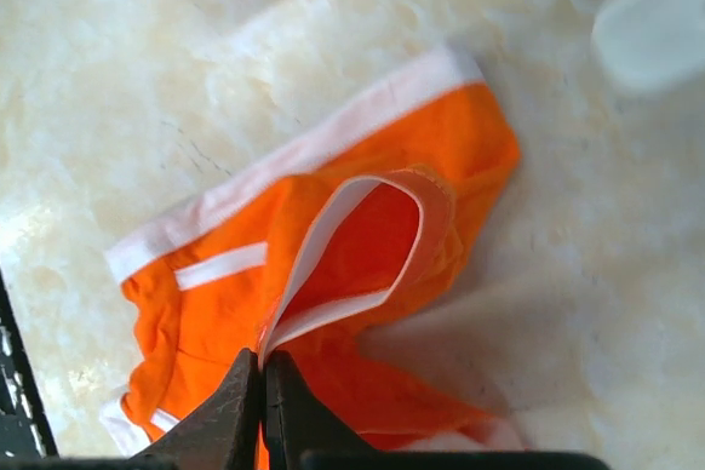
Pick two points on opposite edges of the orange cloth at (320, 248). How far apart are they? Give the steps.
Physical size ≈ 15.7 cm
Opposite edges: (113, 249), (469, 248)
Apparent size = √((469 - 113)² + (249 - 248)²) = 356 px
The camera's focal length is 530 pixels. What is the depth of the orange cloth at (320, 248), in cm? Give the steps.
Distance from the camera = focal length × physical size / apparent size = 530 × 15.7 / 356 = 23.4 cm
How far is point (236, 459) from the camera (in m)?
0.07
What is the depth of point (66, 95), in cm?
27.8
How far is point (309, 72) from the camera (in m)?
0.23
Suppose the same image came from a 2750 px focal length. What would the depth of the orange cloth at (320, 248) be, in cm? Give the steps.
Distance from the camera = focal length × physical size / apparent size = 2750 × 15.7 / 356 = 121.3 cm
